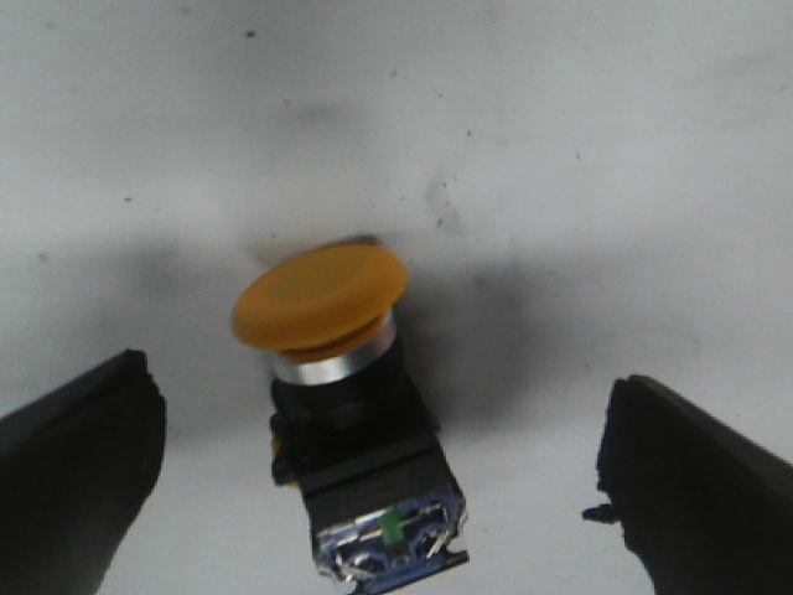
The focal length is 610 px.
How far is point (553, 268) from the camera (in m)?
0.162
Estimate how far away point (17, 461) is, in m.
0.065
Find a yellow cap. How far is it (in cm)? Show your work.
Position in the image: (317, 304)
Opposite edges: (244, 341), (401, 263)
Span in the image = √((401 − 244)² + (341 − 263)²) = 175 px
Actual span ≈ 4.0 cm
Depth = focal length × actual span ÷ span in the image = 610 × 4.0 ÷ 175 = 13.9 cm
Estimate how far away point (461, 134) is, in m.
0.147
